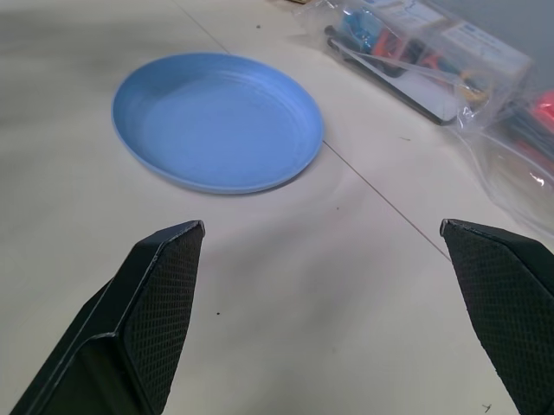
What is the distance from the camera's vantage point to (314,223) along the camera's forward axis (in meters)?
0.29

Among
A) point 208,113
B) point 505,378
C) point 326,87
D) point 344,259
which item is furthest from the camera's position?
point 326,87

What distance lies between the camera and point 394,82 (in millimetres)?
443

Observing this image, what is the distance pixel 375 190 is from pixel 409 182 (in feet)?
0.15

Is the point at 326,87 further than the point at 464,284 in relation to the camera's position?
Yes

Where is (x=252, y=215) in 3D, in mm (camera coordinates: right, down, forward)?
(-16, 7, 280)

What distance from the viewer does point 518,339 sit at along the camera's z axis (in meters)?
0.07

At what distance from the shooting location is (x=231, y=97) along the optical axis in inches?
14.49

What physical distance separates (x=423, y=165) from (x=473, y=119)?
0.273ft

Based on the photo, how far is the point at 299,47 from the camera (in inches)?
18.97

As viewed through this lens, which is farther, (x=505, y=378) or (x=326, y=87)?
(x=326, y=87)

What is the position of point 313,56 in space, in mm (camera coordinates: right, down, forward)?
(58, -211, 474)

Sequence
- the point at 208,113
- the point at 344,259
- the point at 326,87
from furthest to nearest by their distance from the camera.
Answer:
the point at 326,87 > the point at 208,113 > the point at 344,259

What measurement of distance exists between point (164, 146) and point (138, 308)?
0.867 feet

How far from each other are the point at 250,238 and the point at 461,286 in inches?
7.34

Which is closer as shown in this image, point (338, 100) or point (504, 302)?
point (504, 302)

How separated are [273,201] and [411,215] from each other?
13.5 cm

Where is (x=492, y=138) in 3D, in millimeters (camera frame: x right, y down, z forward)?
(241, -75, 368)

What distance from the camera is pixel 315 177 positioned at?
1.071 feet

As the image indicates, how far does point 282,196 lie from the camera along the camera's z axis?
11.87 inches

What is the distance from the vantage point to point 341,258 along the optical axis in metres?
0.27

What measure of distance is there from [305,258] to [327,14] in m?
0.34

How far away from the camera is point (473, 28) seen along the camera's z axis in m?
0.48
